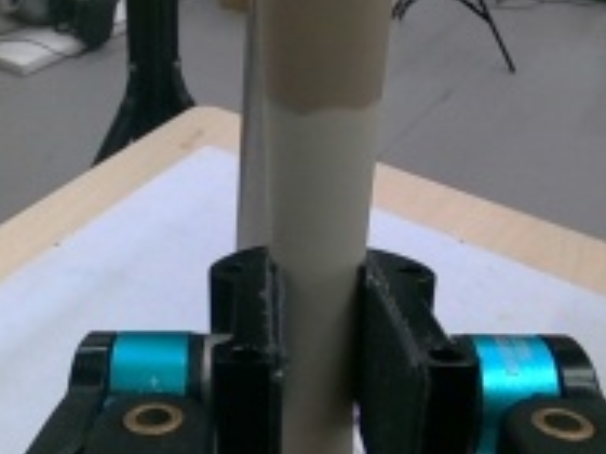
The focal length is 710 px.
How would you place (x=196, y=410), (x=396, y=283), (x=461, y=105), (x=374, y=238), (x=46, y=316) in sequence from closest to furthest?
(x=196, y=410)
(x=396, y=283)
(x=46, y=316)
(x=374, y=238)
(x=461, y=105)

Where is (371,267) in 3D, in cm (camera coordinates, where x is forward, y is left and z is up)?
(9.8, -0.9, -0.6)

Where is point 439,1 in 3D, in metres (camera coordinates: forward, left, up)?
(3.130, -0.572, 0.957)

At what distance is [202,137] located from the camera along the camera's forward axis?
702mm

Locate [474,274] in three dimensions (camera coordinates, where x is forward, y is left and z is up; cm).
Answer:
(55.2, -13.1, -3.7)

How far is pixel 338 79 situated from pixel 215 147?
592 mm

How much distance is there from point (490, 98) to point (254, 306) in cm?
240.7

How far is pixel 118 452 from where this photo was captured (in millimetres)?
62

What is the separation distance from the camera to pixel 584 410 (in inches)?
2.88

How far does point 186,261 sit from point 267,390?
0.460m

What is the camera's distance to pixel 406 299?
3.51 inches

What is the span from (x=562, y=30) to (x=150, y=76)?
2.094 m

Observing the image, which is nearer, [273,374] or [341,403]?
[273,374]

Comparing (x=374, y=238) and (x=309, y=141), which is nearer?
(x=309, y=141)

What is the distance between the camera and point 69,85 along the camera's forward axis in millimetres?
2159

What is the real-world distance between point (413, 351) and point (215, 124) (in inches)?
26.36

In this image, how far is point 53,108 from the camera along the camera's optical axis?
203.7 centimetres

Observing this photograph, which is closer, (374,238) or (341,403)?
(341,403)

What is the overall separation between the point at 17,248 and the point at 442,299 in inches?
12.86

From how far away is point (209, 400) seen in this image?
0.250ft

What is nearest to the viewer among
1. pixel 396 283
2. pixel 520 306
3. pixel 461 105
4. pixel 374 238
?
pixel 396 283

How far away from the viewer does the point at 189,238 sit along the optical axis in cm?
55.1

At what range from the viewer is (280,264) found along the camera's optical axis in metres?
0.092
